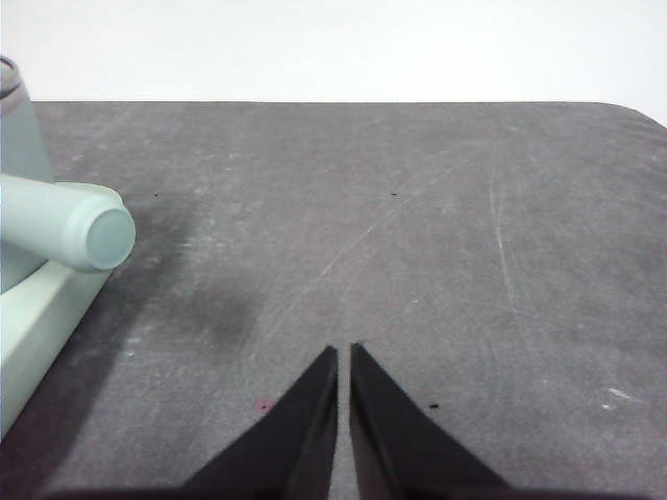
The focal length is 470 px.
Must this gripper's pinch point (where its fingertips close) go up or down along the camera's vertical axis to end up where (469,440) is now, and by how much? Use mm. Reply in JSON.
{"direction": "down", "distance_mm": 66}

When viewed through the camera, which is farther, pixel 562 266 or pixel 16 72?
pixel 562 266

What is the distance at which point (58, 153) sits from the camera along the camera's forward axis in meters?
0.514

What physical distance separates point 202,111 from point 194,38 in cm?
9.9

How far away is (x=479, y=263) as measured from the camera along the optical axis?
36.1 centimetres

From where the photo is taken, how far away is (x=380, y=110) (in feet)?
2.170

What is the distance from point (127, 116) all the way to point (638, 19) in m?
0.695

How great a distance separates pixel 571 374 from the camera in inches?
10.70

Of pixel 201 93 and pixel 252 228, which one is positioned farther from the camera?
pixel 201 93

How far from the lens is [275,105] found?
2.200 feet

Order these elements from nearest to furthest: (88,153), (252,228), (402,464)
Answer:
(402,464), (252,228), (88,153)

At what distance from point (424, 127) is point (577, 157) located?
0.603 feet

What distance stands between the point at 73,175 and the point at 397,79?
1.426 ft

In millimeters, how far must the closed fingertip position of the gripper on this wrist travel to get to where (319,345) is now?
167

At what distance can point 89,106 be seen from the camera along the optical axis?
651mm

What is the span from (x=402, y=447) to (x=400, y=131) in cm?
55.3

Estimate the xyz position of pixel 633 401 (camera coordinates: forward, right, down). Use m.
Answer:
(0.257, 0.159, 0.084)

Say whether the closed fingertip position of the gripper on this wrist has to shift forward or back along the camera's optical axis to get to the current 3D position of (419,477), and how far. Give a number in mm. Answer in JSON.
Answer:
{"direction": "back", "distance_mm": 55}

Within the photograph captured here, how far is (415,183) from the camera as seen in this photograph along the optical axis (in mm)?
471

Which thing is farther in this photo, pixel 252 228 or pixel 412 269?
pixel 252 228

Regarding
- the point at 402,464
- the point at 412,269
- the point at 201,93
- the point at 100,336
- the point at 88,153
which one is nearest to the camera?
the point at 402,464

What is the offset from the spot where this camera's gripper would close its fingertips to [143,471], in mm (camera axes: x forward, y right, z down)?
(95, -93, 73)

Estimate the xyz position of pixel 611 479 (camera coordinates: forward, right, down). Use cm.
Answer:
(22.0, 12.6, 10.8)

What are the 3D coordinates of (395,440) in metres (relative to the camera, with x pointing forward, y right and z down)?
(0.077, 0.009, 0.031)

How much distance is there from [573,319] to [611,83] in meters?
0.521

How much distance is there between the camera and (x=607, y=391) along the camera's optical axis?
0.263m

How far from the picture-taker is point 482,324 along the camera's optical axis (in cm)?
30.5
